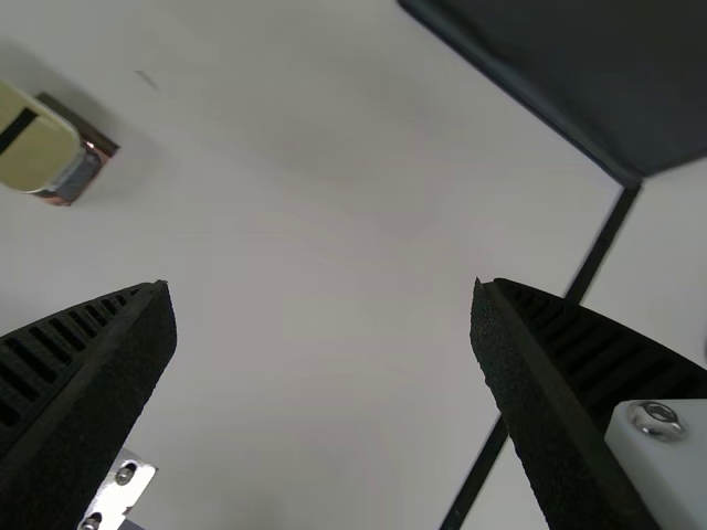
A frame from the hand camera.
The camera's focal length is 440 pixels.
Find the depth of the point at (594, 88). Its depth is about 350 millimeters.
Range to the point at (672, 247)? About 430 millimeters from the camera.
Which one is more in the foreground, the point at (274, 446) or the point at (634, 310)? Looks like the point at (274, 446).
Could you estimate how far the point at (356, 203) is from the camera? 367 millimeters.
Estimate how far from the lens the point at (212, 430) is. 328 millimeters from the camera.
